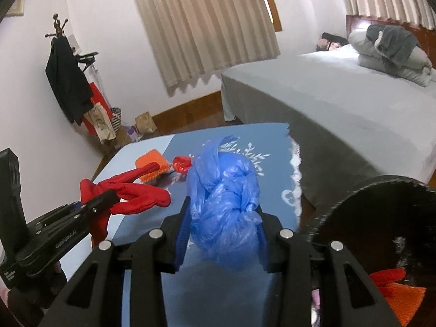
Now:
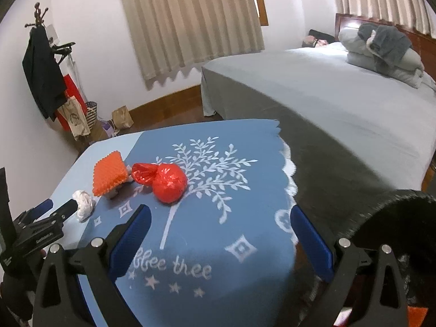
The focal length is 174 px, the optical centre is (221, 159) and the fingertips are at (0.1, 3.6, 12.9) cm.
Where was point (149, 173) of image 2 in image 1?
[187, 164]
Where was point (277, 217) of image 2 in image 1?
[283, 195]
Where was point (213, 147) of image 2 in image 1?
[236, 146]
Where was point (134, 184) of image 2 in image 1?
[173, 175]
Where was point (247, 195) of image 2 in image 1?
[263, 180]
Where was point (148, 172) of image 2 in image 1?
[186, 163]
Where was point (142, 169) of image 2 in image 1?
[182, 161]
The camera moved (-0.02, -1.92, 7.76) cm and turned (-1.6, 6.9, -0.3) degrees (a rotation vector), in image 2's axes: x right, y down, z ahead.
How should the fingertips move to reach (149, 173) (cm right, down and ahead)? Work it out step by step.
In image 1: (187, 164)
Lens distortion: too large to triangulate
Estimated depth ≈ 23.0 cm
Right of the camera ≈ -10.2 cm
Down from the camera ≈ 2.1 cm
From the fingertips = (right, down, depth) - fingertips = (-10.2, 2.1, 23.0) - (0.1, 3.6, 12.9) = (-10.3, -1.5, 10.1) cm
Between the fingers? no
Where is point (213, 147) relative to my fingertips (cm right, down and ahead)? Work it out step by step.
In image 1: (236, 146)
Lens distortion: small
With the camera's turn undone = (236, 146) rotated by (1.6, -6.9, 0.3) degrees = (215, 141)
Parallax in y = 141 - 147 = -6 px, too small to triangulate
Estimated depth ≈ 31.4 cm
Right of the camera ≈ -1.4 cm
Down from the camera ≈ -2.0 cm
From the fingertips = (right, down, depth) - fingertips = (-1.4, -2.0, 31.4) - (0.1, 3.6, 12.9) = (-1.5, -5.6, 18.5) cm
Between the fingers? no
